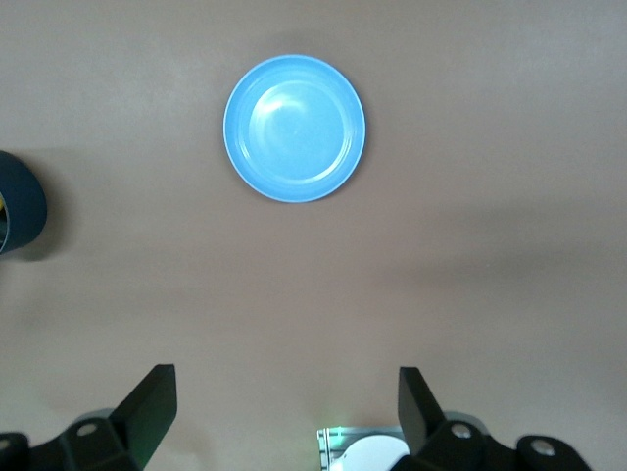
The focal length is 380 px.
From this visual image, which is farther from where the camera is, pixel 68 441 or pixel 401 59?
pixel 401 59

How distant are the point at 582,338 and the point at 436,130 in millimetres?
421

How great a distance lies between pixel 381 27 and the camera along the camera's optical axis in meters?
0.512

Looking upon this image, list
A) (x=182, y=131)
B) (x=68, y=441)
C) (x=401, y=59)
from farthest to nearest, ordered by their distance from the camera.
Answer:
(x=182, y=131) > (x=401, y=59) > (x=68, y=441)

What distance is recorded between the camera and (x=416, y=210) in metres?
0.575

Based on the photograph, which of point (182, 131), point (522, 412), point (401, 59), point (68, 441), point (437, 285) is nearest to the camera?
point (68, 441)

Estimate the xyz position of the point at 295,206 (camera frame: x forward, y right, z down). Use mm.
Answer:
(582, -32, -47)

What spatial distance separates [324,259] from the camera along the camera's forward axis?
60.2 centimetres

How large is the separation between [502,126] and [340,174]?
24.0 centimetres

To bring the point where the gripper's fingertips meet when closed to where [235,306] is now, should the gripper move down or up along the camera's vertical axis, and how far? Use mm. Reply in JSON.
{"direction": "down", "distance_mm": 56}

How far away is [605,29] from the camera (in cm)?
50.0

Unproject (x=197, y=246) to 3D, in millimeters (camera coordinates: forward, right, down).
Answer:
(607, -190, 16)

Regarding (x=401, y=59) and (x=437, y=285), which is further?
(x=437, y=285)

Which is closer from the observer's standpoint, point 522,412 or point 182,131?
point 182,131

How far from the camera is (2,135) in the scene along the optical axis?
22.59 inches

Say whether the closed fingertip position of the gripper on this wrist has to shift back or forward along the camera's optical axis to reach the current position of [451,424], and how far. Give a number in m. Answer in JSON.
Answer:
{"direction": "back", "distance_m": 0.055}

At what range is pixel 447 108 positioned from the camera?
1.754 ft

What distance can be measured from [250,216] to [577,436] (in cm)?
69.0

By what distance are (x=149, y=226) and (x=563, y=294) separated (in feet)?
2.197

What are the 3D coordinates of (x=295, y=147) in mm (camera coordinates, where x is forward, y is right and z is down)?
(552, -30, -130)

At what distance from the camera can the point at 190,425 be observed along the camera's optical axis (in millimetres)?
699

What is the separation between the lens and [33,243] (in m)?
0.618

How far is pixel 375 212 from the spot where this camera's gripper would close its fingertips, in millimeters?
438

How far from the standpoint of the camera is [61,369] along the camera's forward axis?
2.233 feet

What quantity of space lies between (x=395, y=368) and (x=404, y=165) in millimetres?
342

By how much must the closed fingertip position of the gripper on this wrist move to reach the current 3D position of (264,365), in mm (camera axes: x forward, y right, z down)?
(494, -80, 163)

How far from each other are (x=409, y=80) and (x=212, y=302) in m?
0.459
